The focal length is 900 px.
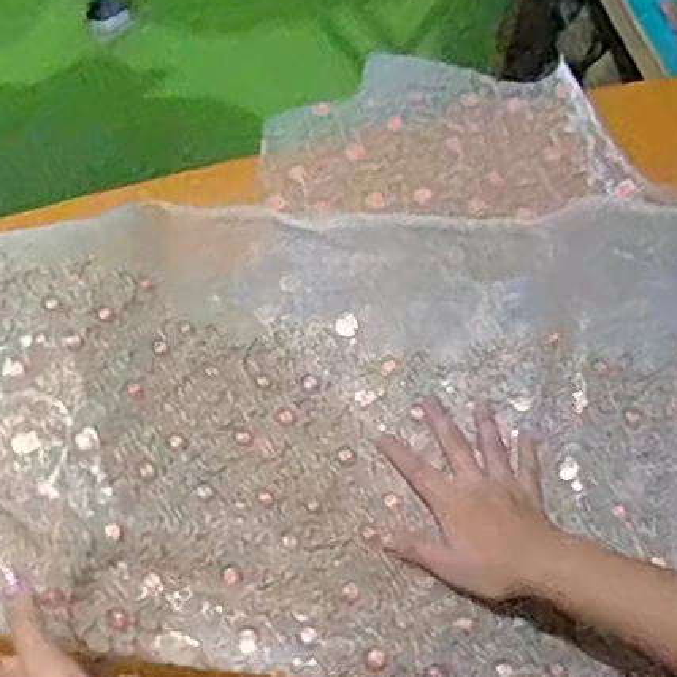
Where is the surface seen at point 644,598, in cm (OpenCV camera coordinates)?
(15.9, 13.8, 47.2)

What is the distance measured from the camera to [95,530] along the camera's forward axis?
0.52 metres

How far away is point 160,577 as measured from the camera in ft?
1.72

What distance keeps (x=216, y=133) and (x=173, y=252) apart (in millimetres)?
818

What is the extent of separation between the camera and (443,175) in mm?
750

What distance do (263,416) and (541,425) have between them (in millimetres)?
197

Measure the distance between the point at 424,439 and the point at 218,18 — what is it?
88.6 centimetres

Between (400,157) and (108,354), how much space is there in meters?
0.30

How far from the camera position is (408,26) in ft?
4.40

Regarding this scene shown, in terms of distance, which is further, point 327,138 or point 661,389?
point 327,138

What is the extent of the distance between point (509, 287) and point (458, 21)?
735 millimetres

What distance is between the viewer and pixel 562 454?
62.9cm

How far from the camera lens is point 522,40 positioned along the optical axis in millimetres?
1292

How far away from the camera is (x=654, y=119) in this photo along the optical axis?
0.81m

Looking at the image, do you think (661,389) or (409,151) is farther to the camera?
(409,151)

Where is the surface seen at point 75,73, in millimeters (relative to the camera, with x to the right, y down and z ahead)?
(-389, -381, 1339)

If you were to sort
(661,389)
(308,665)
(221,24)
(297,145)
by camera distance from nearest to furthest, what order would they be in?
1. (308,665)
2. (661,389)
3. (297,145)
4. (221,24)

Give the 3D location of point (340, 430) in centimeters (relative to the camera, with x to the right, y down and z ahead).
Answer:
(-0.1, 6.8, 64.4)

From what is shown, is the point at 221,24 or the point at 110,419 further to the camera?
the point at 221,24

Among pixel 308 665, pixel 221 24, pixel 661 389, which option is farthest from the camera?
pixel 221 24

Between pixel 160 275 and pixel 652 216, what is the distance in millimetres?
376

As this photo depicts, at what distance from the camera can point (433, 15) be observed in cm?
132.7

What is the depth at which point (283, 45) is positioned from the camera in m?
1.37
